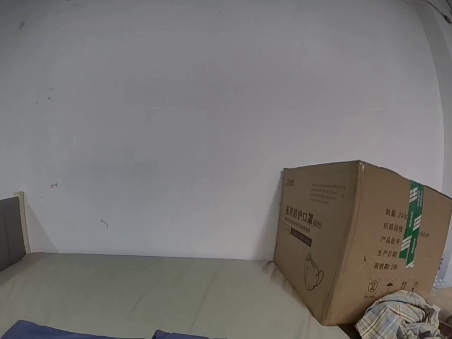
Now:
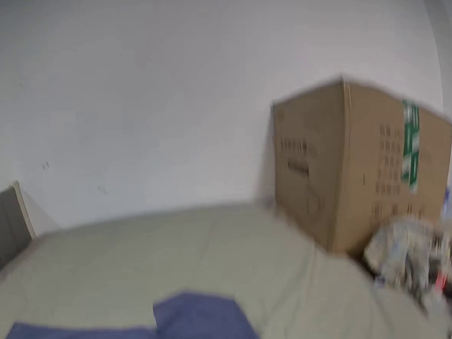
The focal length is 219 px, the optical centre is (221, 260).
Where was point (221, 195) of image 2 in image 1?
[221, 251]
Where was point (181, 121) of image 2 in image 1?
[194, 172]
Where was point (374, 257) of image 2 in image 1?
[366, 330]
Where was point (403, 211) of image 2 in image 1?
[398, 287]
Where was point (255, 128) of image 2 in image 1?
[263, 190]
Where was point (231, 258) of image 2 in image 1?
[229, 321]
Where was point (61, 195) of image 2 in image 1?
[64, 219]
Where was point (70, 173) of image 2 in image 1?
[76, 199]
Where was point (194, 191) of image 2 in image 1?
[196, 243]
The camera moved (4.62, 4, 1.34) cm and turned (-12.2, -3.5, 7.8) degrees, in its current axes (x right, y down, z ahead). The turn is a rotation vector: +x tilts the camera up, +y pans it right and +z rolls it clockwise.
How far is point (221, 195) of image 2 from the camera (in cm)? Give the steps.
In image 1: (221, 251)
Lens distortion: small
Corrected for the turn = (221, 251) rotated by (12.2, 3.5, -7.8) degrees = (230, 202)
Shift in x = 230 - 221 = 9 px, too small to triangulate
Depth by eye ≈ 111.5 cm
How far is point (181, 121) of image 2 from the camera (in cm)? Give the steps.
In image 1: (194, 172)
Lens distortion: too large to triangulate
Depth by eye ≈ 90.9 cm
